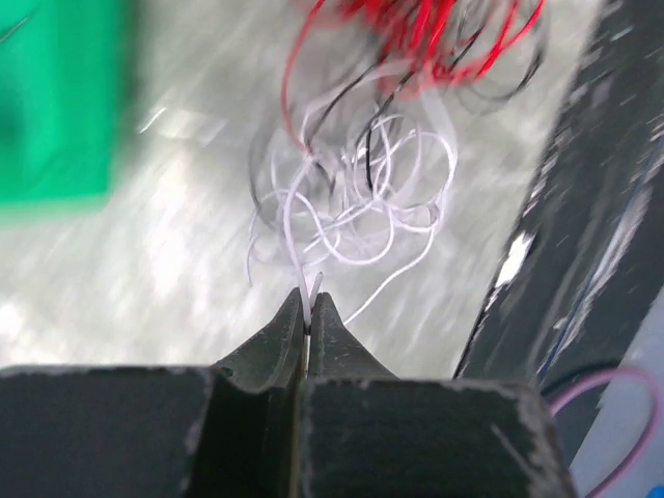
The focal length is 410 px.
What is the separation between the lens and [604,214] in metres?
0.235

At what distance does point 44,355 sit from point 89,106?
0.472 ft

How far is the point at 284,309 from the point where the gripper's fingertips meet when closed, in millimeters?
30

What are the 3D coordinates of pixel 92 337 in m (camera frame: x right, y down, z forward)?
(-0.126, 0.046, 0.213)

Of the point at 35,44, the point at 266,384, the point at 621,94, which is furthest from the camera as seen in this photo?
the point at 621,94

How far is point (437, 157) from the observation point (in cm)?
20.6

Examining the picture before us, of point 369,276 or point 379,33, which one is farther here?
point 369,276

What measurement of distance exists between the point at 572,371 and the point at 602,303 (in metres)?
0.054

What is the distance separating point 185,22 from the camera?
16.5 cm

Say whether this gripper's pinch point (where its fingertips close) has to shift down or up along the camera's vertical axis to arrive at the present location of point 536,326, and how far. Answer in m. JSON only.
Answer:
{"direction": "down", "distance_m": 0.030}

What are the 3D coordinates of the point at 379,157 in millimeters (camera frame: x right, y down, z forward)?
(24, -47, 201)

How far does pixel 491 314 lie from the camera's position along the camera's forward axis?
251mm

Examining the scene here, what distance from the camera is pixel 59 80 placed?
0.133m

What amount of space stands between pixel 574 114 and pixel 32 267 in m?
0.282

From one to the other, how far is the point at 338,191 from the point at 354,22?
0.076 meters

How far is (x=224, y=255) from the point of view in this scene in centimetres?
20.8

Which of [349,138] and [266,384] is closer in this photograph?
[266,384]

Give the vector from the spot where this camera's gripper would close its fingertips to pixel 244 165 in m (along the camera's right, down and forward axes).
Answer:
(-0.035, -0.058, 0.043)

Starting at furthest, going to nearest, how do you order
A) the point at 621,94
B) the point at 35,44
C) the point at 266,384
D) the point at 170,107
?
the point at 621,94
the point at 170,107
the point at 35,44
the point at 266,384

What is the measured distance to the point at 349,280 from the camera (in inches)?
8.90

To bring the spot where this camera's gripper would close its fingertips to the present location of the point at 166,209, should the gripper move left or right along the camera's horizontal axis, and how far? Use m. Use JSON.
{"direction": "left", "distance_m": 0.073}

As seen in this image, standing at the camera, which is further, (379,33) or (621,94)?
(621,94)

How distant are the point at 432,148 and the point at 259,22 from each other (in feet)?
0.324

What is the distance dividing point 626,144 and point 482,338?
0.448 feet

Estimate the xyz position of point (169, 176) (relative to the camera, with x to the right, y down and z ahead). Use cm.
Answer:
(-7.5, -3.5, 18.8)

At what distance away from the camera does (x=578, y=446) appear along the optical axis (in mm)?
313

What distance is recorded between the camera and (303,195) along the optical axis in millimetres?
202
